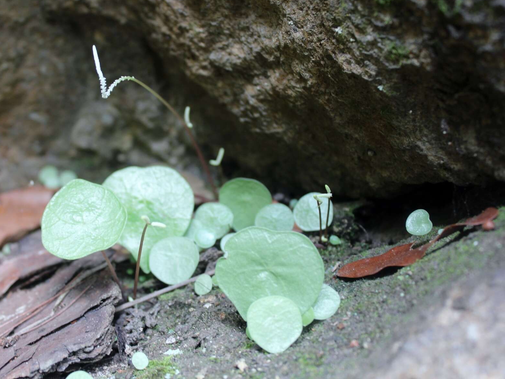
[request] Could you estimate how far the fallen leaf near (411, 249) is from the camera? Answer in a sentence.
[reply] Measured from the camera, the fallen leaf near (411, 249) is 159 millimetres away.
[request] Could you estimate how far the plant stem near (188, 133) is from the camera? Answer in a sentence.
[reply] Measured from the camera, the plant stem near (188, 133) is 199 millimetres away.
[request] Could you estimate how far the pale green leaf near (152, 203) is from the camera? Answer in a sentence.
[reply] Measured from the camera, the pale green leaf near (152, 203) is 190 millimetres away.
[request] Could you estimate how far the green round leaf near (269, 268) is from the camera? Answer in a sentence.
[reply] Measured from the camera, the green round leaf near (269, 268) is 159 millimetres away.
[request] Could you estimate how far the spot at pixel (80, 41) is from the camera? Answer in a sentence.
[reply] Measured from the camera, the spot at pixel (80, 41) is 236 millimetres away.
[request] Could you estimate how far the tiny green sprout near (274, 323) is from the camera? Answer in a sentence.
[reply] Measured from the camera, the tiny green sprout near (274, 323) is 152 millimetres away.
